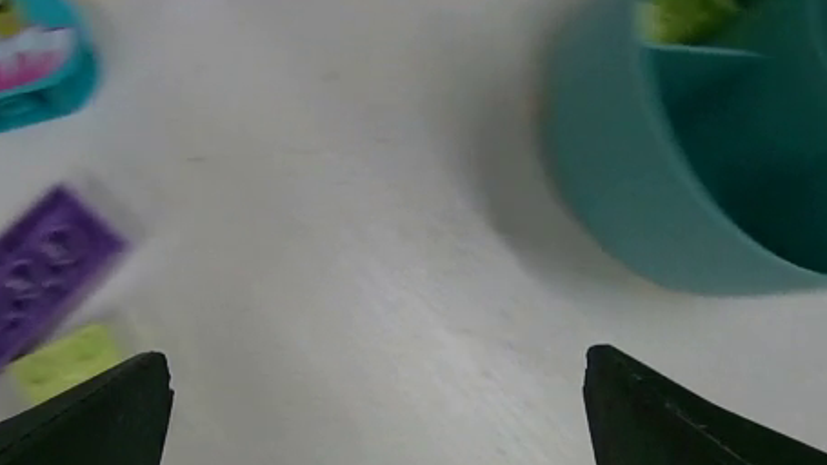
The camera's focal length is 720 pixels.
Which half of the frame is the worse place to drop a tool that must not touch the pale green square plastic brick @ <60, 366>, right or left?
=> Left.
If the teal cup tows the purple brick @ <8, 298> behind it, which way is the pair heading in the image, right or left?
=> Right.
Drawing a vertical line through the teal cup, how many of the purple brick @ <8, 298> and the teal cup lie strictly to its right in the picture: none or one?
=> None.
